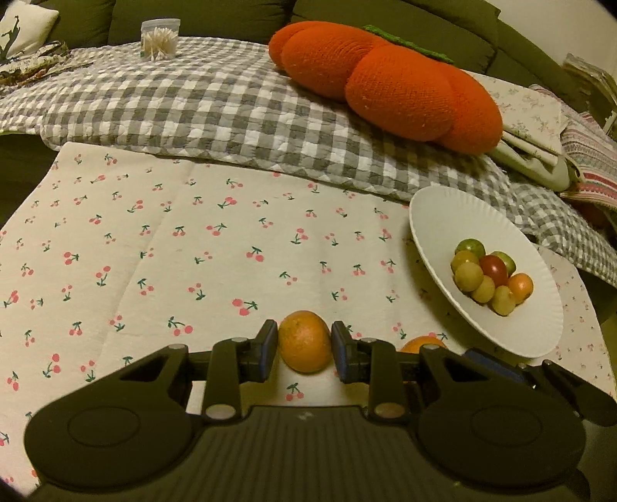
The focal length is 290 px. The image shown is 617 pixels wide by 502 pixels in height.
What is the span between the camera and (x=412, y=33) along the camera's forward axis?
55.7 cm

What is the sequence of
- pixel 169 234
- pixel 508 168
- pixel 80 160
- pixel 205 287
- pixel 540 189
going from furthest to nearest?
pixel 508 168, pixel 540 189, pixel 80 160, pixel 169 234, pixel 205 287

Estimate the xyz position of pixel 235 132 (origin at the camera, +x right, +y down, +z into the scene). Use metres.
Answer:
(-0.073, -0.134, 0.275)

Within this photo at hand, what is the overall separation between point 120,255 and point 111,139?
0.565 ft

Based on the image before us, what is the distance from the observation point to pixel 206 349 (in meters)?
0.17

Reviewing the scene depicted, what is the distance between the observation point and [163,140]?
265 mm

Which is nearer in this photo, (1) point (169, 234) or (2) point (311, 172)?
(1) point (169, 234)

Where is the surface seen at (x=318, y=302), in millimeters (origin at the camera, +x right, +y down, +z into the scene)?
(10, 30, 205)

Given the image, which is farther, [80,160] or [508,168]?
[508,168]

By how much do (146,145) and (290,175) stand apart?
0.548 feet

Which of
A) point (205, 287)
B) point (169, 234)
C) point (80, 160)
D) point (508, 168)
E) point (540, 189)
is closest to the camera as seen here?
point (205, 287)

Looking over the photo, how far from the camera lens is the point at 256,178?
282 mm

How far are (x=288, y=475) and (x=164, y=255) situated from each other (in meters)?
0.20

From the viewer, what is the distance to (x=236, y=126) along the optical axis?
275mm

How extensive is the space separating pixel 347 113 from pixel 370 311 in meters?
0.24

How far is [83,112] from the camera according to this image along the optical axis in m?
0.24

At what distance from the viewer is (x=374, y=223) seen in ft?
0.91

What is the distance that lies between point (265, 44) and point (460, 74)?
1.643 ft

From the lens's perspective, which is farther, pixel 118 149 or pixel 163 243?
pixel 118 149

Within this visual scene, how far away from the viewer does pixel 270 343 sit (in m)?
0.13

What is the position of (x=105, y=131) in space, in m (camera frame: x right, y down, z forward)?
(-0.235, -0.151, 0.252)

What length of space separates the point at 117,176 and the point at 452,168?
40.3 centimetres

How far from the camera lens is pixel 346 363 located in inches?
4.17
